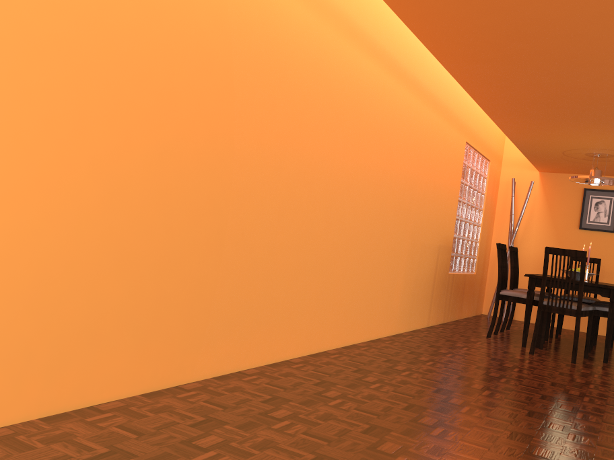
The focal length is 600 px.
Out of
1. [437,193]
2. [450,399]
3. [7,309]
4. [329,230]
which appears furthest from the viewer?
[437,193]

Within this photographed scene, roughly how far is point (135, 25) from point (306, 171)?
1.28m

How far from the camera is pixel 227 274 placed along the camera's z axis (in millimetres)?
2551

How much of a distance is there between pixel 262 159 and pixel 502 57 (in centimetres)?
143

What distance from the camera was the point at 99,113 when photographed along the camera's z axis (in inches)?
73.5

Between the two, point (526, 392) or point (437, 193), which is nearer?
point (526, 392)

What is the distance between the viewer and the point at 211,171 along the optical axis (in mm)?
2374

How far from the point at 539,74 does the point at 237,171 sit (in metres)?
1.90

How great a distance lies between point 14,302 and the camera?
1679 millimetres

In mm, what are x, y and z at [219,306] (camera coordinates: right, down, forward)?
(-372, 323, 2520)

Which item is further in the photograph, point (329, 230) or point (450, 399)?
point (329, 230)

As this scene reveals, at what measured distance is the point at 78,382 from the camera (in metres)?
1.91

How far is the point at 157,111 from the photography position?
2.08 m

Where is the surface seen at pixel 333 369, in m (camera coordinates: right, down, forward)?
(0.13, 0.70, 3.01)

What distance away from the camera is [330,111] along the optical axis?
319 cm

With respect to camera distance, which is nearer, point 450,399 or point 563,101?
point 450,399

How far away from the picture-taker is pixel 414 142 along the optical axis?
4369mm

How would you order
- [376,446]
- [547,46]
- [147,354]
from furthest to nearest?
[547,46]
[147,354]
[376,446]

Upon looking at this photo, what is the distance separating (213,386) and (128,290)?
23.4 inches

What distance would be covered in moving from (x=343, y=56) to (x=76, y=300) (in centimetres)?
203

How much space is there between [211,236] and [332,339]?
54.3 inches

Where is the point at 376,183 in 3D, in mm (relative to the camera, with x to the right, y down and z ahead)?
(448, -301, 3845)

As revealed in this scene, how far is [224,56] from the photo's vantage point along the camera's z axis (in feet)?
7.76
